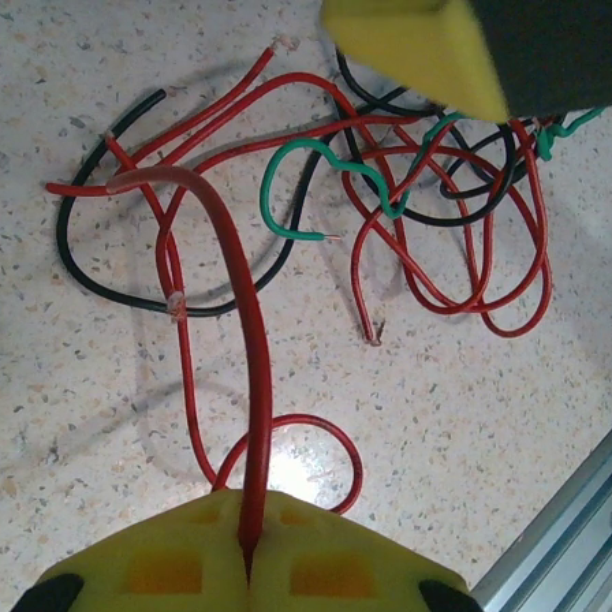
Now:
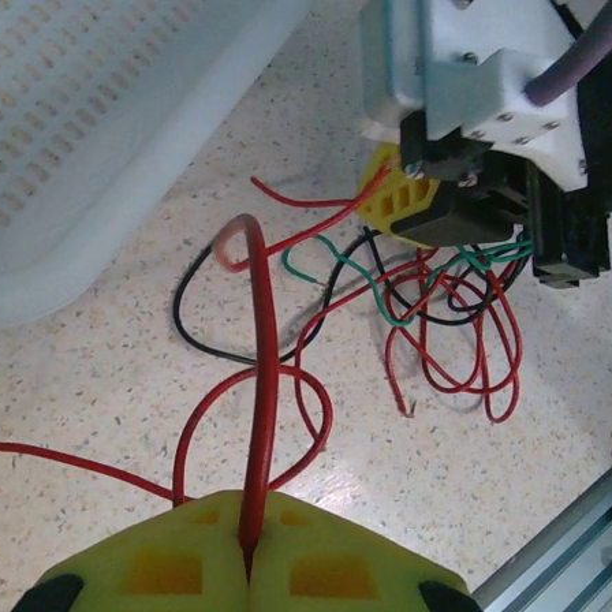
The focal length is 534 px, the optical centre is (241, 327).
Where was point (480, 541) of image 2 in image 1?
[485, 522]
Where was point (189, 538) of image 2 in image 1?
on the gripper
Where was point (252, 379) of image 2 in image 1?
[188, 334]
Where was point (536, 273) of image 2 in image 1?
moved
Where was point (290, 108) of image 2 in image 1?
out of view
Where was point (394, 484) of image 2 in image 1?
[385, 464]
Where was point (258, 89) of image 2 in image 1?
out of view
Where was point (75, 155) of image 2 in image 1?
out of view
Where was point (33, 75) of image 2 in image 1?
out of view
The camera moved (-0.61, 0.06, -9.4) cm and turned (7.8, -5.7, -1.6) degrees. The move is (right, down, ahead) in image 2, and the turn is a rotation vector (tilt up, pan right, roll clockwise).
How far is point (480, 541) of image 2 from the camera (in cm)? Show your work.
Same point in image 1: (485, 522)
Lens distortion: small
Without the rotation = (485, 522) rotated by (-7.8, 5.7, 1.6) degrees = (564, 632)
Shift in y = 632 - 541 = 91 px
Pixels from centre = 632 - 327 = 305 px
Depth = (focal length · move down - pixels from centre · move ahead) / shift = (534 · 0.06 - 305 · (-9.4)) / 91 = (32.04 - (-2867)) / 91 = 2899.04 / 91 = 31.9 cm
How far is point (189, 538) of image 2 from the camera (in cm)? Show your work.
Same point in image 1: it moves with the camera, so can't triangulate
Depth ≈ 7.3 cm
